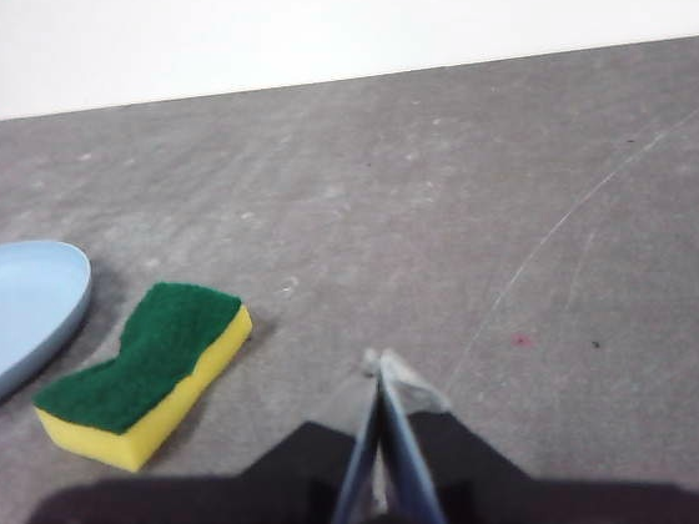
1. Whether the sponge at (146, 369) is to the gripper's right. Return a boolean.
false
2. how far in front of the tool tip is the sponge at (146, 369), along the approach
In inches, please. A rough figure will do. Digits only.
5
